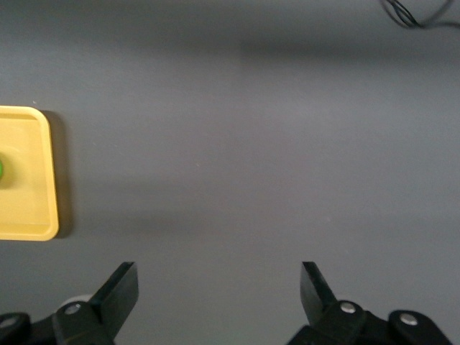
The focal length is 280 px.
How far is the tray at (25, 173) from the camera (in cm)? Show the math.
Actual span ≈ 26.7 cm
Edge pixels: (29, 107), (29, 240)
Span in pixels = 240 − 107 = 133 px
Distance = focal length × actual span ÷ span in pixels = 280 × 26.7 ÷ 133 = 56.2 cm
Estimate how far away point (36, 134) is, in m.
0.54
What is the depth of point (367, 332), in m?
0.10
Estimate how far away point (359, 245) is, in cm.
59.2
